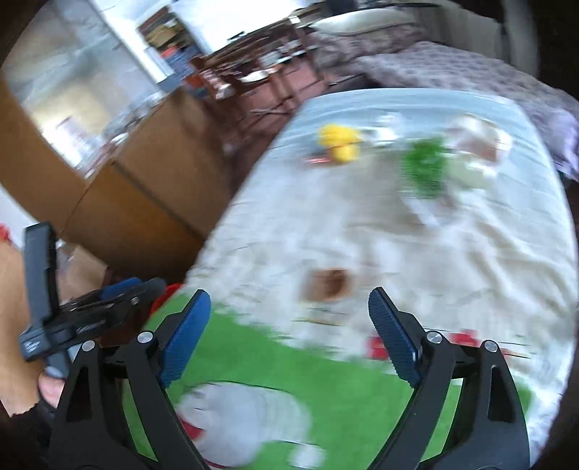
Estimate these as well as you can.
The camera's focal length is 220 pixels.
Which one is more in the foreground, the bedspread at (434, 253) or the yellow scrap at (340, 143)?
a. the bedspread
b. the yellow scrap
a
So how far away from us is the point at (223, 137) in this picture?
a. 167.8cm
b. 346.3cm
a
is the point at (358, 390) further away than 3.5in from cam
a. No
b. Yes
b
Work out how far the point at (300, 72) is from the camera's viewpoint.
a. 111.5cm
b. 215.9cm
b
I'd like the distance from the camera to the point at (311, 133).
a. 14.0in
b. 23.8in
a
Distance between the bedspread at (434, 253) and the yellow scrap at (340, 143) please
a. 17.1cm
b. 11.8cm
a
